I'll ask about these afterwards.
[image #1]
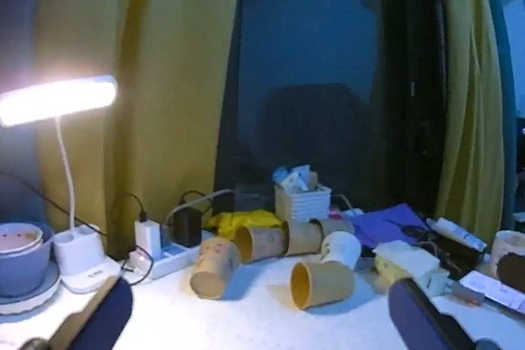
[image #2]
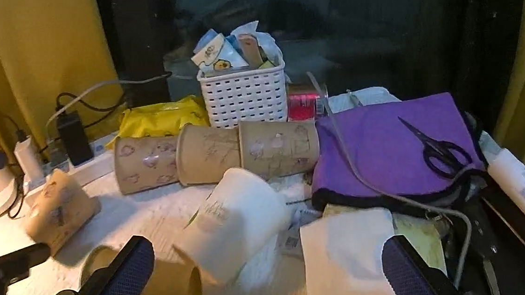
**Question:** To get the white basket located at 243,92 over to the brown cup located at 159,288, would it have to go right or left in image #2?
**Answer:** left

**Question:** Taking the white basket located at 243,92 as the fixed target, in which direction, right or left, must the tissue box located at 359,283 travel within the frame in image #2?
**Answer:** left

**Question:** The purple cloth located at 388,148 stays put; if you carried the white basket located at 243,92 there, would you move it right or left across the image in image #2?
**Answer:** right

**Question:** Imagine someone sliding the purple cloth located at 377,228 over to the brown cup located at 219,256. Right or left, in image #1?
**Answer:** left

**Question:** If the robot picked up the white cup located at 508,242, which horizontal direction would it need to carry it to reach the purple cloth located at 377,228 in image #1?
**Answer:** left

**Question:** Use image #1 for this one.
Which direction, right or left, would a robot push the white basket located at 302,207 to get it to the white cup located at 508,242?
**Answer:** right

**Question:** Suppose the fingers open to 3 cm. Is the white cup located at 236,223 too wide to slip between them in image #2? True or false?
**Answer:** true

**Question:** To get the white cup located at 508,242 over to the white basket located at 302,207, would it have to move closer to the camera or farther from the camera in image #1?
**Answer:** farther

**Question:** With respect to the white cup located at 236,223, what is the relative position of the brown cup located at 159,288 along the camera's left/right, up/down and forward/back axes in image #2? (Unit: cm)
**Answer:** left 4.8 cm, then down 3.8 cm, then back 4.3 cm

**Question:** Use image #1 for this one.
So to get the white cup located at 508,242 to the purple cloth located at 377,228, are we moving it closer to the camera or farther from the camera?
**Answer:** farther

